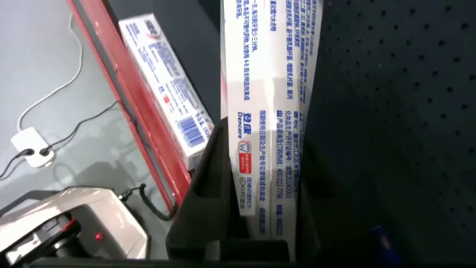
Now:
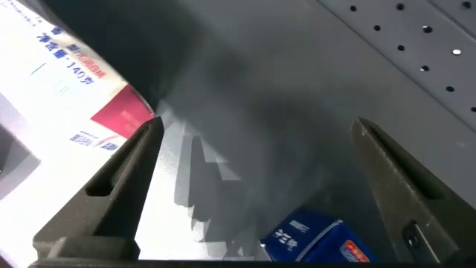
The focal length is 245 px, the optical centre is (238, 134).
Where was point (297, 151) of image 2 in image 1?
[351, 194]
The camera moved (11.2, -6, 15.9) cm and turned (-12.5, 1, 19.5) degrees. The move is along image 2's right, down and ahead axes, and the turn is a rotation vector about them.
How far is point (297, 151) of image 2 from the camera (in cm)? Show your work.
In image 1: (351, 194)
Lens distortion: small
Without the rotation = (351, 194) rotated by (12.5, -1, -19.5) degrees = (349, 101)
Parallax in x = 349 - 297 = 52 px
Pixels from centre = 349 - 238 = 111 px
Depth = (focal length * move right - pixels from centre * move ahead) / parallax = (245 * 11.2 - 111 * 15.9) / 52 = (2744 - 1764.9) / 52 = 979.1 / 52 = 18.8 cm
